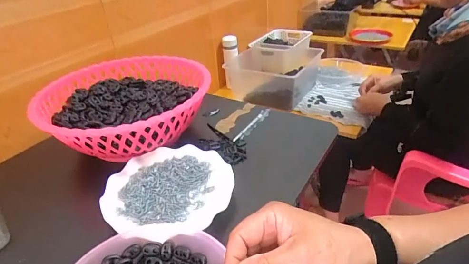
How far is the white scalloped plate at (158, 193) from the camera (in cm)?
46.9
